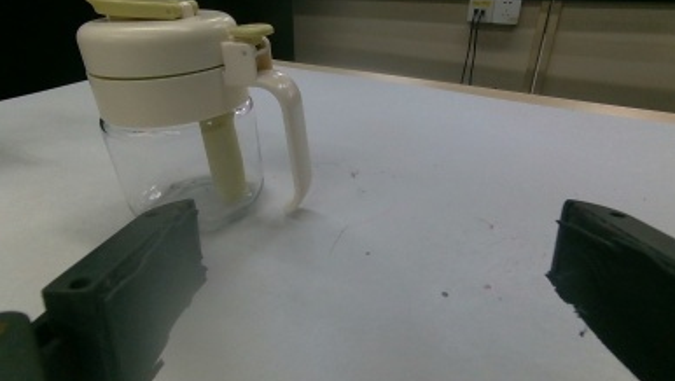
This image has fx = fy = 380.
Determine whether the jar @ 184,102 is positioned farther from the camera than the point at 563,280. Return JSON.
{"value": true}
Tell me the distance from the viewpoint to the point at 74,292. I need it in metres. Return JSON.
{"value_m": 0.052}
Determine whether the point at 250,214 is positioned at a distance of less than 0.4 metres from the camera. Return JSON.
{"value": true}
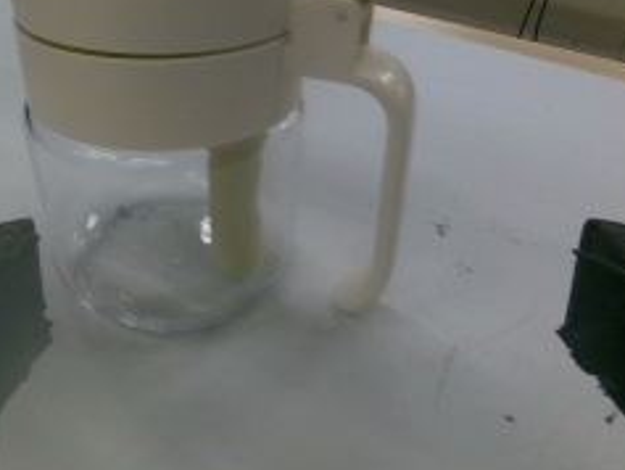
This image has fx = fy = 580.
Determine whether the jar @ 156,112 is positioned farther from the camera than the cream handle @ 386,175. Return JSON.
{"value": false}
Tell me the distance from the viewpoint to the point at 531,370. I need it in metres. Return JSON.
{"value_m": 0.187}
Determine whether the cream lid @ 156,11 is positioned at a distance of less than 0.19 metres from the camera. Return JSON.
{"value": true}
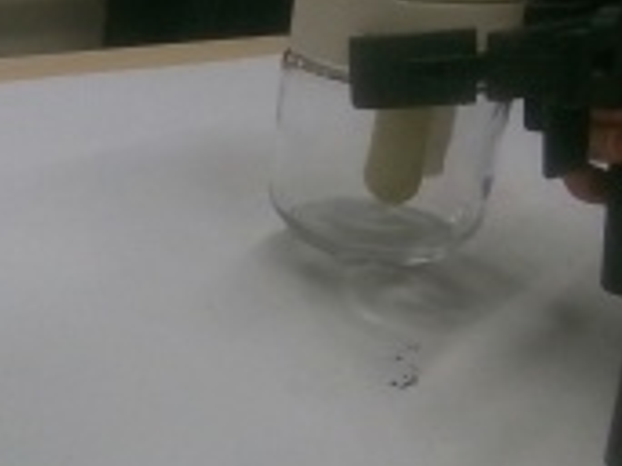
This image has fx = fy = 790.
Determine whether the point at 78,5 is positioned farther from the camera than the point at 474,242. Return JSON.
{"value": true}
Tell me the distance from the viewpoint to the point at 340,278. I need it in metres. Return JSON.
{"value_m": 0.328}
Determine whether the point at 281,424 is positioned at a distance of less than 0.5 metres from the camera. Return JSON.
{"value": true}
